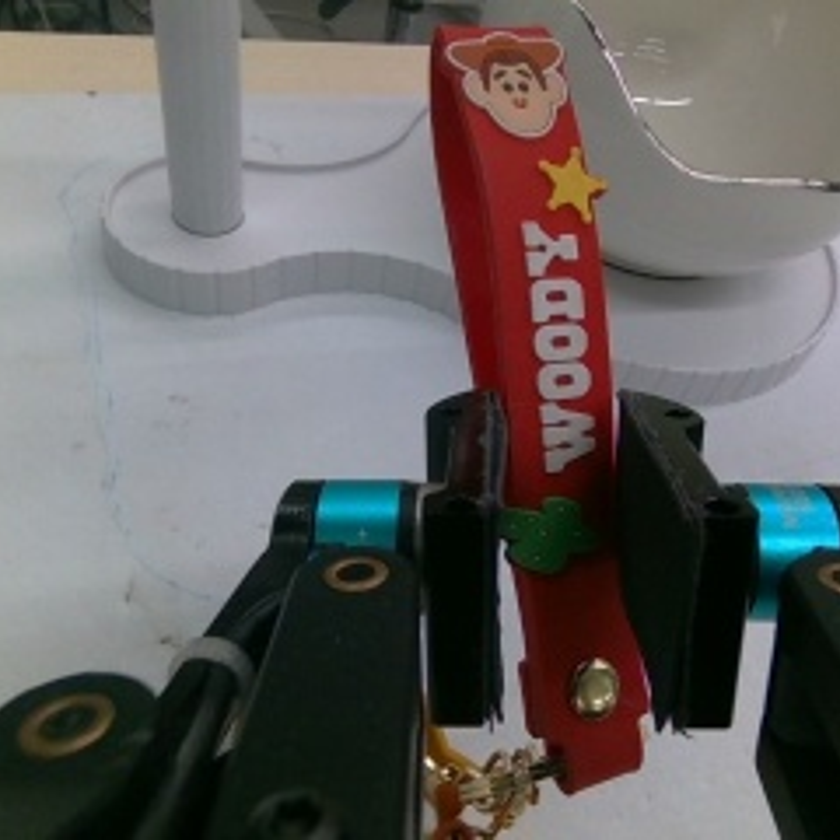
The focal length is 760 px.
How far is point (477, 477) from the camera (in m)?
0.083
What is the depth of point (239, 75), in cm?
19.2
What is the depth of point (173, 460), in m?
0.186
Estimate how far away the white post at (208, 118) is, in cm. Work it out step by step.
Real size ≈ 1.8 cm
Edge pixels: (167, 119), (240, 118)
Apparent size = sqrt((240 - 167)^2 + (119 - 118)^2) = 73 px
Distance from the camera = focal length * real size / apparent size = 760 * 1.8 / 73 = 18.7 cm
